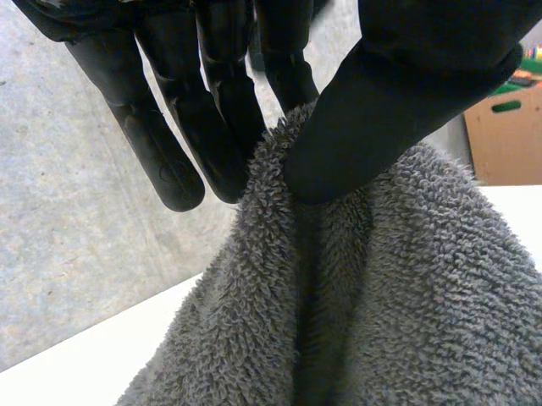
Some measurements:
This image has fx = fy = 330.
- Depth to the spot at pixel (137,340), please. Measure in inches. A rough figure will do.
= 22
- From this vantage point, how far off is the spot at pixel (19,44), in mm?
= 601
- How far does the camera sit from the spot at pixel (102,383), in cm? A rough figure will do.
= 47
